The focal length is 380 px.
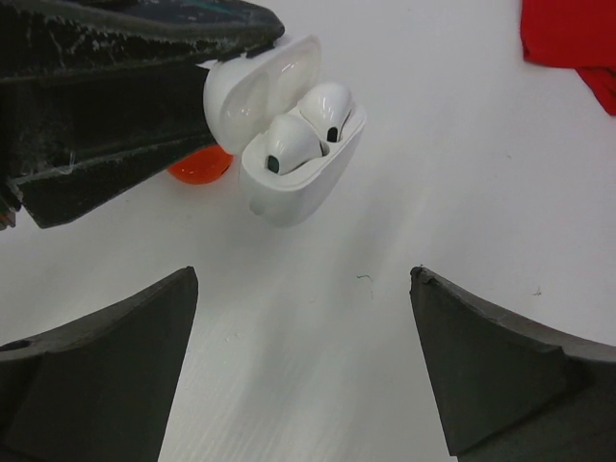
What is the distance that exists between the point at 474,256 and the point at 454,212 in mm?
35

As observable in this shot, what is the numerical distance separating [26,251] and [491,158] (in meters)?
0.33

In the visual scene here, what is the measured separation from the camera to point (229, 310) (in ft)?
0.77

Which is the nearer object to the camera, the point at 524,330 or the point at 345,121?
the point at 524,330

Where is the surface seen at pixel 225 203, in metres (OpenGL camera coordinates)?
(-0.056, 0.020, -0.258)

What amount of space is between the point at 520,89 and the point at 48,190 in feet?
1.14

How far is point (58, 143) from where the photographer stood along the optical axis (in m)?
0.10

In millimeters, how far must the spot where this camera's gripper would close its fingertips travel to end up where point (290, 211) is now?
53

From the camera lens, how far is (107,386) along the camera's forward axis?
0.08 meters

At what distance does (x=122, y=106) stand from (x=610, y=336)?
320 millimetres

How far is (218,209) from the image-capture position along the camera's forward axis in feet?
0.84

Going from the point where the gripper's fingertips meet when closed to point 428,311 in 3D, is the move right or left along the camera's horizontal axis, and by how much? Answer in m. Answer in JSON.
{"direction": "right", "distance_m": 0.043}

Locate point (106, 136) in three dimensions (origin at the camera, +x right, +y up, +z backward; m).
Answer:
(-0.055, 0.026, -0.101)

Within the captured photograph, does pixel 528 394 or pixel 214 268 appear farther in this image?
pixel 214 268

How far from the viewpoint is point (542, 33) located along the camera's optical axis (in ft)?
1.08

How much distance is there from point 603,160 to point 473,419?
12.07 inches

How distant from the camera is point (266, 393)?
0.733ft

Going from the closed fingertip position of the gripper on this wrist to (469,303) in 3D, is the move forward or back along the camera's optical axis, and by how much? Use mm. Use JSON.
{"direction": "back", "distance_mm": 46}

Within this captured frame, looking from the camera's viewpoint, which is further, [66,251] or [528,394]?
[66,251]

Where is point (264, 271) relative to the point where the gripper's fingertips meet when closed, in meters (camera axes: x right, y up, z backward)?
(-0.027, -0.009, -0.096)

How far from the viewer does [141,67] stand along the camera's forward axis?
0.09 m

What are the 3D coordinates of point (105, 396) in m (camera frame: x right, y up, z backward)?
(-0.044, -0.036, -0.081)

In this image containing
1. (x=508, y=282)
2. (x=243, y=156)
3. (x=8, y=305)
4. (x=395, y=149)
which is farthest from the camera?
(x=395, y=149)

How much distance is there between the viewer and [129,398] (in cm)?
9.2

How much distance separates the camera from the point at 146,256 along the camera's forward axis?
24.1 centimetres

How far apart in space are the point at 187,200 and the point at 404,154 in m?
0.16

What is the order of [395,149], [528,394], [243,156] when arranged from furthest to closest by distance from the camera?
[395,149] > [243,156] > [528,394]
